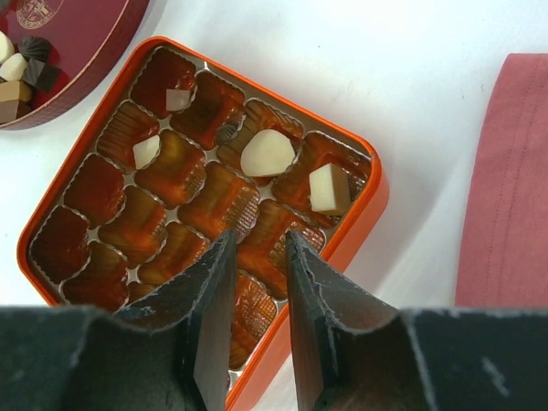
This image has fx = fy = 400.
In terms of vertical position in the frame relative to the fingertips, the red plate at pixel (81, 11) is further up.
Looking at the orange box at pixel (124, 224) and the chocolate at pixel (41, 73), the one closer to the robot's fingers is the orange box.
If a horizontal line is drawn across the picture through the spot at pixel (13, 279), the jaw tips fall above it.
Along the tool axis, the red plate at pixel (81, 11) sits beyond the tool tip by 11.3 in.
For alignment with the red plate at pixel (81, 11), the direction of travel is left.
